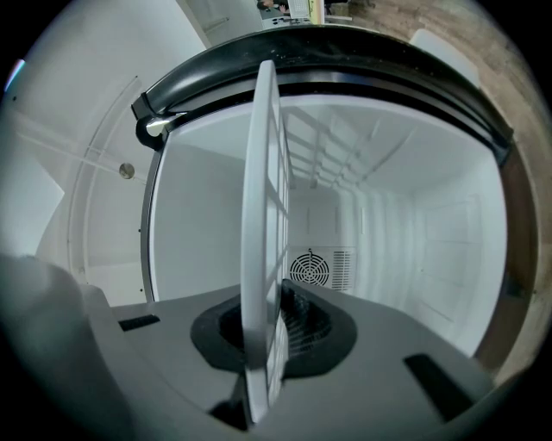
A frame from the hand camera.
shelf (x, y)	(264, 215)
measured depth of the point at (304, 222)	26.1 centimeters.
